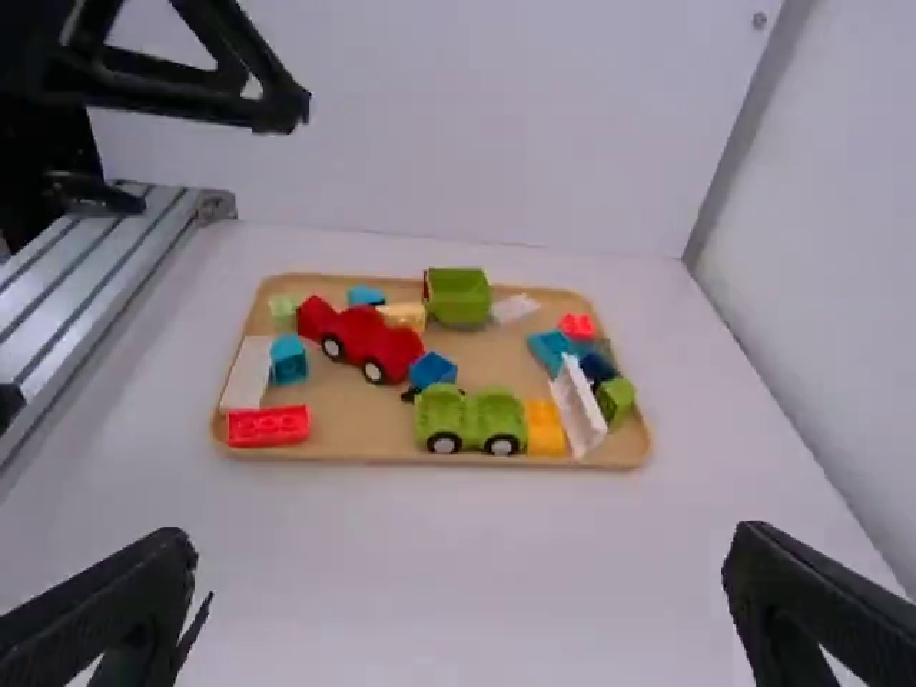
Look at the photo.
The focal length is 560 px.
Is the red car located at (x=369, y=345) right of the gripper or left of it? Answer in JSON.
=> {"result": "left"}
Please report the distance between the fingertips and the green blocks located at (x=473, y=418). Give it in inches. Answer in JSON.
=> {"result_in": 15.0}
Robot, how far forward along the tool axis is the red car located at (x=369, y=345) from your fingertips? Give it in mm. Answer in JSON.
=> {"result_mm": 400}
